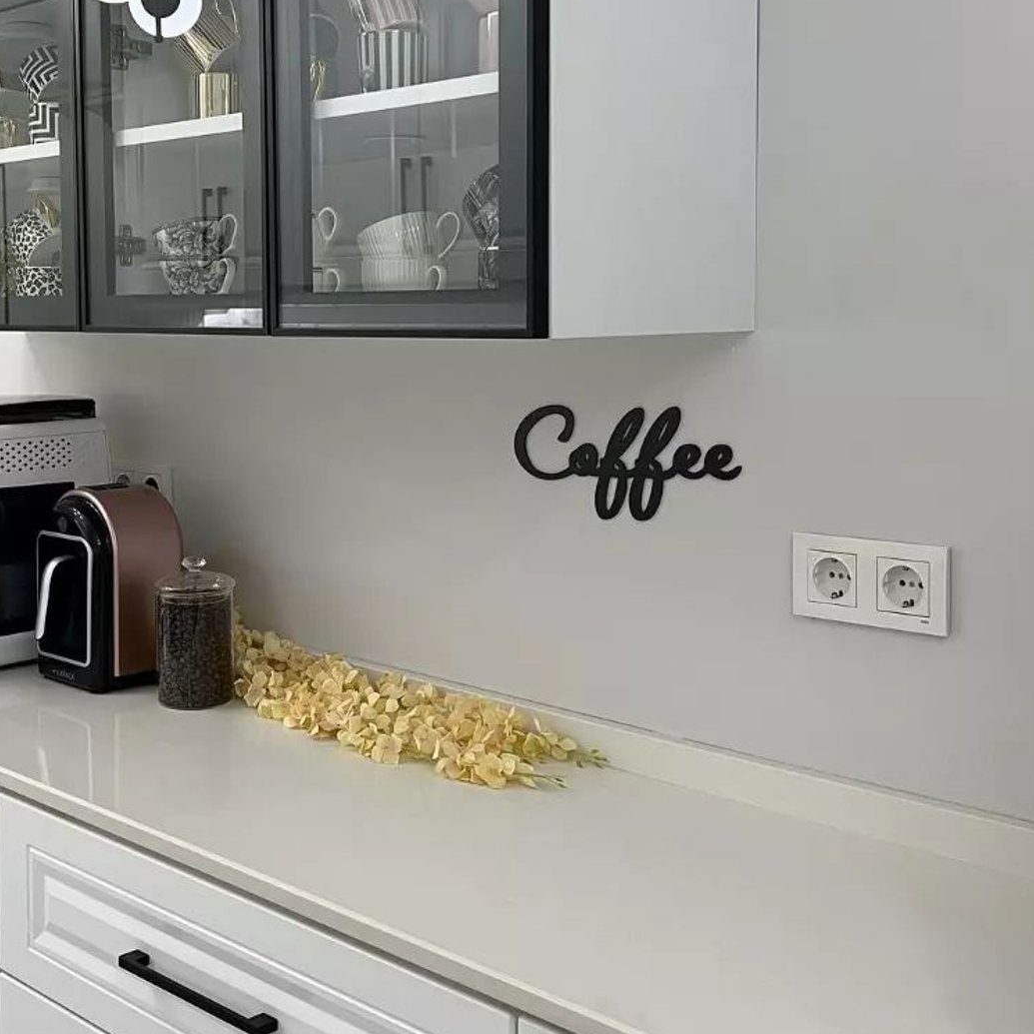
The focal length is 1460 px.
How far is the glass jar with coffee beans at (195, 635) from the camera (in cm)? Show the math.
Edges: (195, 559), (195, 711)
Actual span ≈ 22.3 cm
Span in pixels = 711 − 559 = 152 px
Distance = focal length × actual span / span in pixels = 1460 × 22.3 / 152 = 214.2 cm
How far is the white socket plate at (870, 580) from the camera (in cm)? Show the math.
Edges: (792, 576), (950, 594)
Actual span ≈ 17.7 cm
Span in pixels = √((950 − 792)² + (594 − 576)²) = 159 px
Distance = focal length × actual span / span in pixels = 1460 × 17.7 / 159 = 162.5 cm
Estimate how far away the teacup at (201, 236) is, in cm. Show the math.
Edges: (154, 240), (238, 229)
Actual span ≈ 10.9 cm
Span in pixels = √((238 − 154)² + (240 − 229)²) = 85 px
Distance = focal length × actual span / span in pixels = 1460 × 10.9 / 85 = 187.2 cm
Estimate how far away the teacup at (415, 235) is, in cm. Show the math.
Edges: (357, 235), (459, 235)
Actual span ≈ 11.1 cm
Span in pixels = 459 − 357 = 102 px
Distance = focal length × actual span / span in pixels = 1460 × 11.1 / 102 = 158.9 cm
